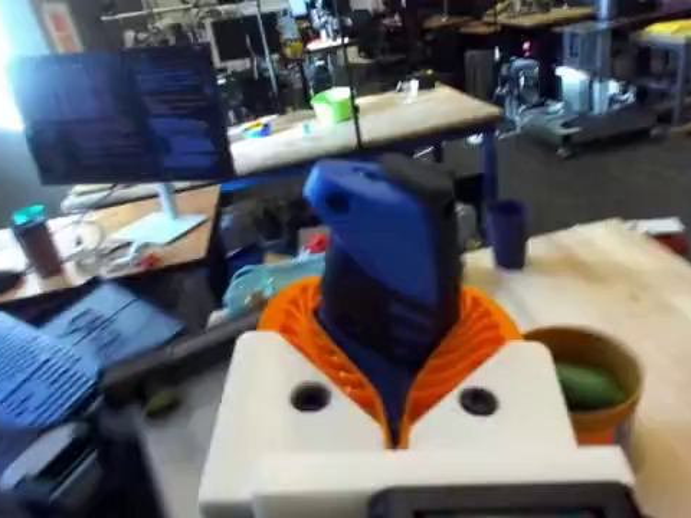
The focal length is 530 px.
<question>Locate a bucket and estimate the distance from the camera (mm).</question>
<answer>x=599, y=377, 521 mm</answer>
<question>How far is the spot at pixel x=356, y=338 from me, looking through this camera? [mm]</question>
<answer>163 mm</answer>
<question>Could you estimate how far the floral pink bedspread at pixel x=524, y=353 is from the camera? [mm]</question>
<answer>The camera can't see the floral pink bedspread from here.</answer>
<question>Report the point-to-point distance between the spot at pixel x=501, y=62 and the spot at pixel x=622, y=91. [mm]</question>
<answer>939 mm</answer>
